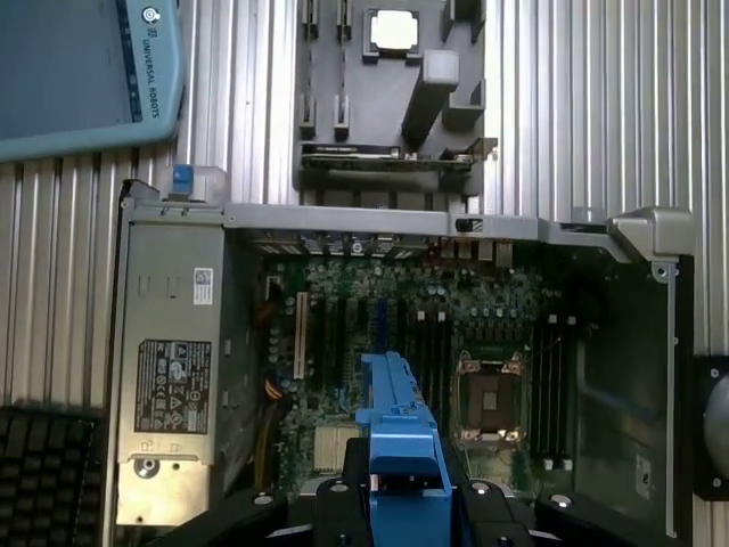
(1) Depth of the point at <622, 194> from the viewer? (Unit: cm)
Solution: 49.8 cm
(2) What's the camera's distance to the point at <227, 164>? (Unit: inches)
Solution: 18.8 in
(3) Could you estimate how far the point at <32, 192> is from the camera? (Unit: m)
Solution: 0.479 m
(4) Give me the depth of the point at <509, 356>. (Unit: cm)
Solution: 46.9 cm
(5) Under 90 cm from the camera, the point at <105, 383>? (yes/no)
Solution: yes
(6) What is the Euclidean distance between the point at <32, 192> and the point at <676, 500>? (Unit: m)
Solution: 0.656 m
